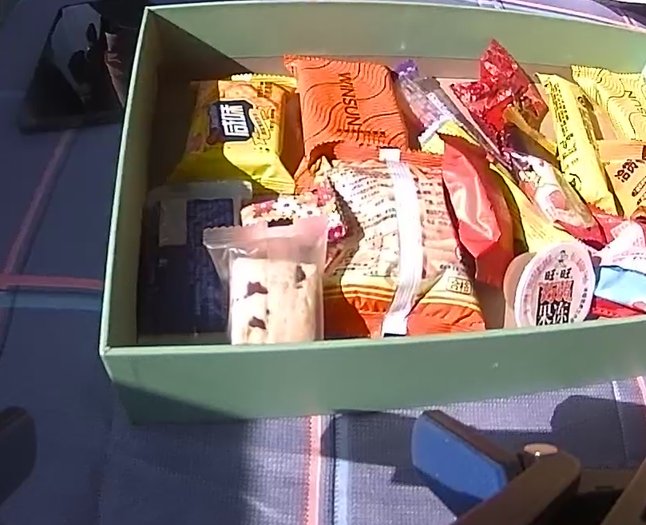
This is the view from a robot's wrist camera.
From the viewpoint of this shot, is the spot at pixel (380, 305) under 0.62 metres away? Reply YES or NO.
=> YES.
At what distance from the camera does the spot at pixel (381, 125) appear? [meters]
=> Approximately 0.32 metres.
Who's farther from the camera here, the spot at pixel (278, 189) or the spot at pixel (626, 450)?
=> The spot at pixel (278, 189).
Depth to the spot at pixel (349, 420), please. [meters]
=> Approximately 0.24 metres.
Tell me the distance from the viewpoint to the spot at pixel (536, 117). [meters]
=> Approximately 0.37 metres.
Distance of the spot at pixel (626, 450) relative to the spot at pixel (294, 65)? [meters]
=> Approximately 0.28 metres.
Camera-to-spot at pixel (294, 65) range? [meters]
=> Approximately 0.36 metres.
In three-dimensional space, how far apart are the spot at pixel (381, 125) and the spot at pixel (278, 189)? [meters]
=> Approximately 0.07 metres.
